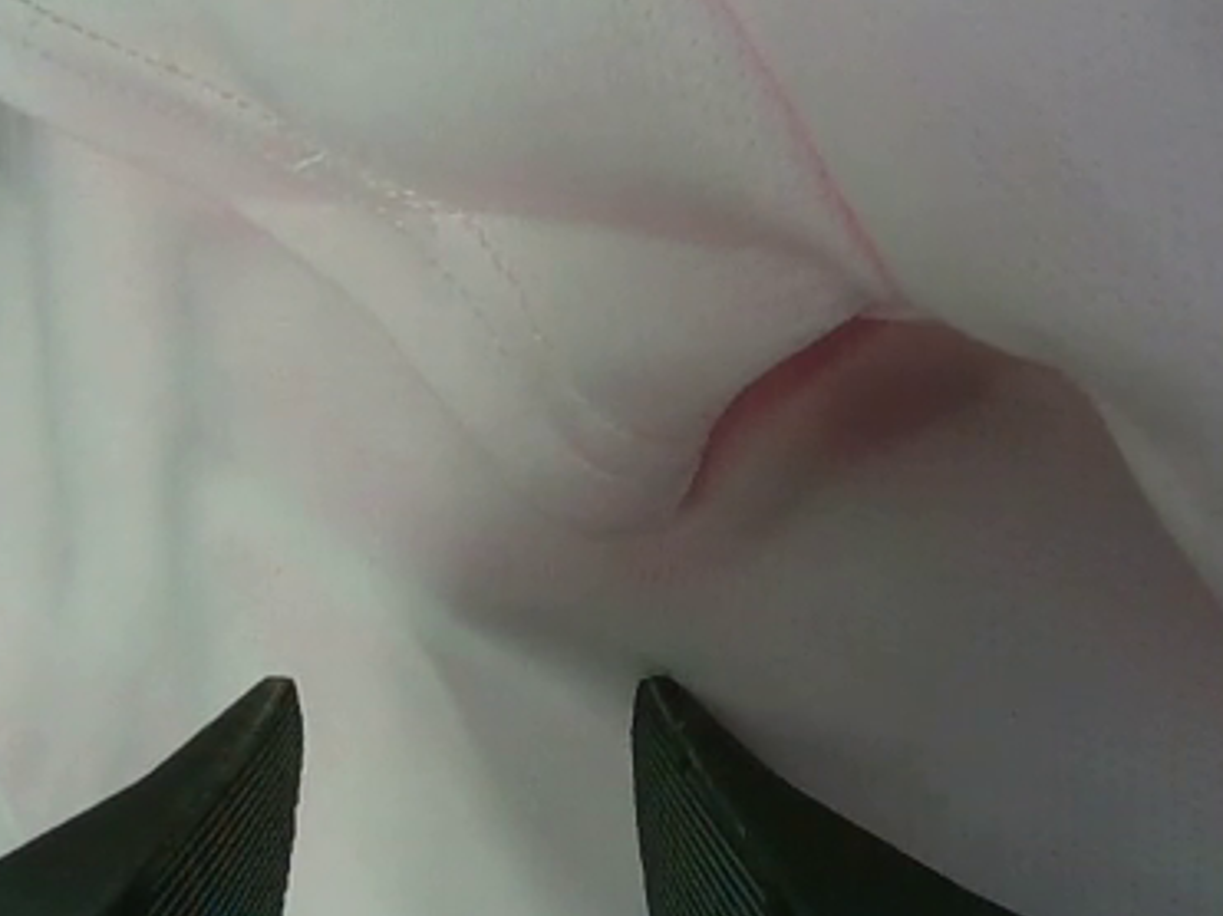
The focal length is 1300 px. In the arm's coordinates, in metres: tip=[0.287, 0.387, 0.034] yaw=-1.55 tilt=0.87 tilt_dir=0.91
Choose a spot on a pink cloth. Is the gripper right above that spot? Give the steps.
Pink cloth: pixel (852, 229)
Where the gripper would land: (553, 660)
Gap right in the image ≈ 0.044 m
Gap up in the image ≈ 0.058 m
Image right, in the arm's axes = (cos(yaw), sin(yaw)) = (cos(-1.55), sin(-1.55)) = (0.021, -1.000)
Image up, in the arm's axes = (-sin(yaw), cos(yaw)) = (1.000, 0.021)
Move = gap right × image right + gap up × image up = 0.044 × (0.021, -1.000) + 0.058 × (1.000, 0.021) = (0.059, -0.043) m
Target = tip + move = (0.287, 0.387) + (0.059, -0.043) = (0.346, 0.344) m
Length of the move = √(0.059² + (-0.043)²) = 0.073 m
Lined up (within 0.02 m)? 0.073 ≥ 0.02, so no
